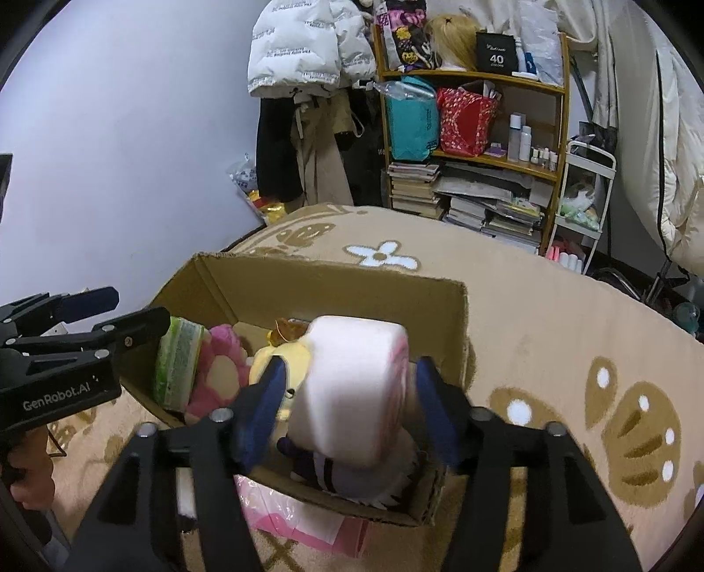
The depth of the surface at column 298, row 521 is 5.4 in.
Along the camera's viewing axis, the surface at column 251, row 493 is 6.0 in out.
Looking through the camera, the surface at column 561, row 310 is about 10.7 in away.
